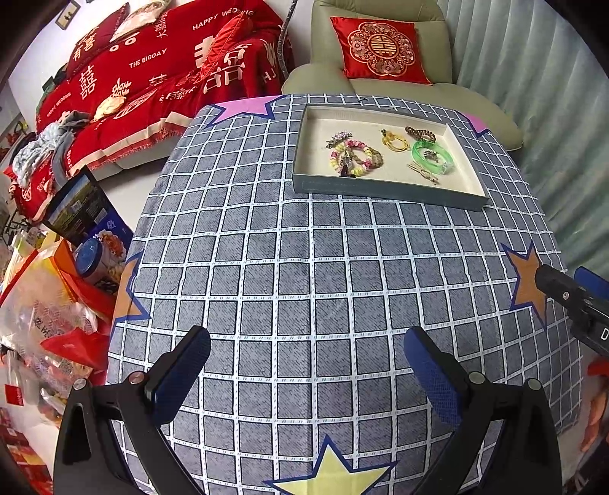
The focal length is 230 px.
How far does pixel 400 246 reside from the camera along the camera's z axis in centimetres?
26.9

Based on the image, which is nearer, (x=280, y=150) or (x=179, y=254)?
(x=179, y=254)

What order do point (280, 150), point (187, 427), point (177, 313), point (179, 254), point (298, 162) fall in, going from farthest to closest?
1. point (280, 150)
2. point (298, 162)
3. point (179, 254)
4. point (177, 313)
5. point (187, 427)

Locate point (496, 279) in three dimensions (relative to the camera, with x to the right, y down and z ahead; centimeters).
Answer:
(25.7, 2.5, 24.3)

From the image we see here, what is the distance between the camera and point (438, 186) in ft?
1.022

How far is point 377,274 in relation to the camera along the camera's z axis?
0.255 metres

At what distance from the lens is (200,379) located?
208 millimetres

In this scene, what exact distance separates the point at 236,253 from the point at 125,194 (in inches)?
54.20

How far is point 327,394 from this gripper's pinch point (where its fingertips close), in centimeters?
12.0

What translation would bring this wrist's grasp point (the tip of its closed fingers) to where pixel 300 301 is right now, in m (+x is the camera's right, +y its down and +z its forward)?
(-0.007, 0.008, 0.114)

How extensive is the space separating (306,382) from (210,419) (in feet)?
0.368

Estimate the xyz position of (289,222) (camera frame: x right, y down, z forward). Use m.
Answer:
(-0.022, -0.047, 0.289)

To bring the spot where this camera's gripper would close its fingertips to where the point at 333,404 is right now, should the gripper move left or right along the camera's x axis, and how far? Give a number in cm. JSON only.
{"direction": "right", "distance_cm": 2.5}

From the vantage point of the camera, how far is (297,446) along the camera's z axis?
0.176m

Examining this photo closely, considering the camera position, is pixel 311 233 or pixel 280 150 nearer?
pixel 311 233

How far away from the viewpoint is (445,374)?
6.8cm

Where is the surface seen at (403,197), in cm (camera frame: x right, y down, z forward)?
(13.1, -8.7, 29.3)

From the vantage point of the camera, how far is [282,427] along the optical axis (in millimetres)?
186

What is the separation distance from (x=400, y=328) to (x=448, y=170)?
11.31 inches

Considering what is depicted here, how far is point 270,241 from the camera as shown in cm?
27.8

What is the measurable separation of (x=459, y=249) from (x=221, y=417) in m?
0.346

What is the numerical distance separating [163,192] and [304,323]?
1.020 ft

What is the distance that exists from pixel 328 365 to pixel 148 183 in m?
1.418

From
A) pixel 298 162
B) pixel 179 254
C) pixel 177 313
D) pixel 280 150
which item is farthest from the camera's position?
pixel 280 150

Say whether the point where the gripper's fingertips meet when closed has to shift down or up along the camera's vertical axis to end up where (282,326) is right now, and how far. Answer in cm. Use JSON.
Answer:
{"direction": "down", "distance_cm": 3.3}

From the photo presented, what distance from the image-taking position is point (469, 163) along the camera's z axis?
0.306 m

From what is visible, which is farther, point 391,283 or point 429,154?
point 429,154
